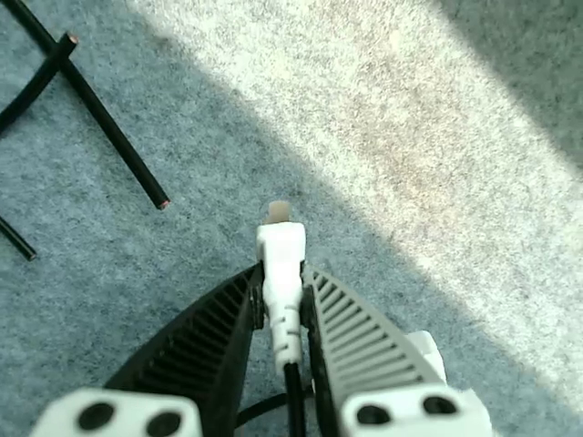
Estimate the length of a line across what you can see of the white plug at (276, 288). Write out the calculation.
Physical size ≈ 1.2 cm
Edges: (262, 288), (301, 288)
Size in the image = 301 - 262 = 39 px
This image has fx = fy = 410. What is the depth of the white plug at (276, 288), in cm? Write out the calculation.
Depth = focal length · physical size / size in the image = 410 · 1.2 / 39 = 12.6 cm
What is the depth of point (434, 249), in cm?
20.0
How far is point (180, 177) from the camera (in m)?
0.17
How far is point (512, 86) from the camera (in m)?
0.18
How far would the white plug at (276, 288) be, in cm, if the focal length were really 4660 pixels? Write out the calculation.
Depth = focal length · physical size / size in the image = 4660 · 1.2 / 39 = 143.4 cm
